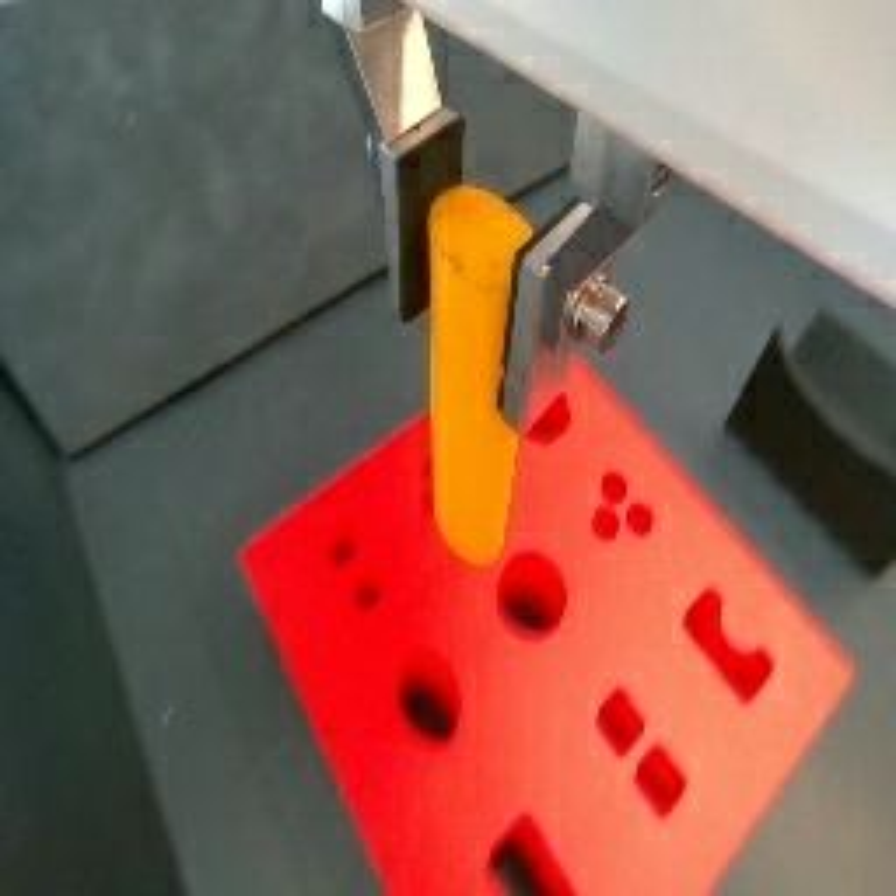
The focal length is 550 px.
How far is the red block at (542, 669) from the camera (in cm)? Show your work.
True size ~ 22.9 cm
Edges: (351, 809), (730, 533)
Size in pixels = sqrt((730 - 351)**2 + (809 - 533)**2) = 469 px
Depth = focal length * true size / size in pixels = 550 * 22.9 / 469 = 26.9 cm
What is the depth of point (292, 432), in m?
0.395
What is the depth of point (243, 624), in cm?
33.0
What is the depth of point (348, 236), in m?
0.447
